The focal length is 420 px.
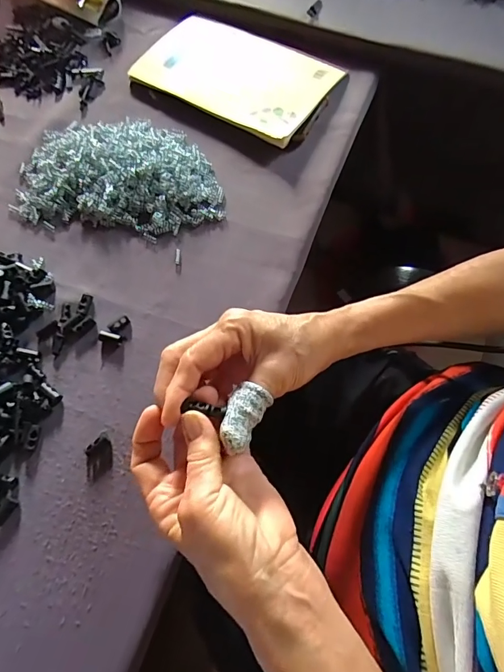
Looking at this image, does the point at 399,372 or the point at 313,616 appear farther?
the point at 399,372

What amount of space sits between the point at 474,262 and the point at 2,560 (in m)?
0.41

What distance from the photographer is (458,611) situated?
0.24m

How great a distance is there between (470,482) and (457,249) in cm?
62.0

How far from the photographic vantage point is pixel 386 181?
0.69 meters

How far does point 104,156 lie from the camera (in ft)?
1.33

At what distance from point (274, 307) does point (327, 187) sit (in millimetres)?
140

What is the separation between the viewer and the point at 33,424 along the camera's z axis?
0.34 metres

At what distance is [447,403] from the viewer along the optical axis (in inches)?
13.29

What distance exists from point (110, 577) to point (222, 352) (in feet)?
0.58

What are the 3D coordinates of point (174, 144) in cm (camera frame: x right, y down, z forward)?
(-7.7, -19.8, 41.7)

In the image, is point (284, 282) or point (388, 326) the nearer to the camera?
point (388, 326)

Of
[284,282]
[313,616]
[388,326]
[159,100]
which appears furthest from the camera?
[159,100]

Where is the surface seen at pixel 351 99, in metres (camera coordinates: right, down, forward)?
(0.113, -0.268, 0.441)

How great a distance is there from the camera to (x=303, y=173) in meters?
0.41

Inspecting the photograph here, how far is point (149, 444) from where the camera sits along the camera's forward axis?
28.2cm

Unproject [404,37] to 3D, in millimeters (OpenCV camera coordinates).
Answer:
(174, -342, 436)

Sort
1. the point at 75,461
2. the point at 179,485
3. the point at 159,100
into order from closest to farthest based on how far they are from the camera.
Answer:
the point at 179,485 → the point at 75,461 → the point at 159,100

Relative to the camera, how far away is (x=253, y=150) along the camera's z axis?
0.42m

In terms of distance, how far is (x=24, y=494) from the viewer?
32.7cm

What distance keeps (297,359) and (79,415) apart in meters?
0.19

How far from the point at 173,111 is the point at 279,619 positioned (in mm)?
462

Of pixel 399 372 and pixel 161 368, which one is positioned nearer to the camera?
pixel 161 368
